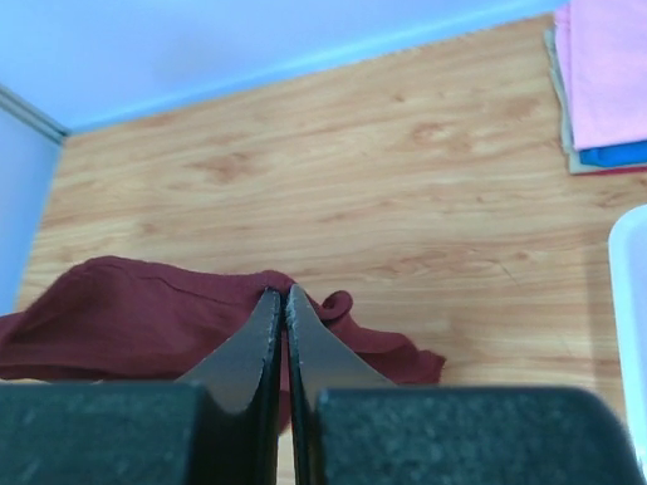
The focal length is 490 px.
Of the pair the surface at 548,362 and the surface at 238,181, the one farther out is the surface at 238,181.
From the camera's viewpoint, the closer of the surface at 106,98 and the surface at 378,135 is the surface at 378,135.
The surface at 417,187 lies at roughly 62.3 cm from the camera.
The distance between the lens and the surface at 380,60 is 72.4 cm.
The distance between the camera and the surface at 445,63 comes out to 67.6 cm.
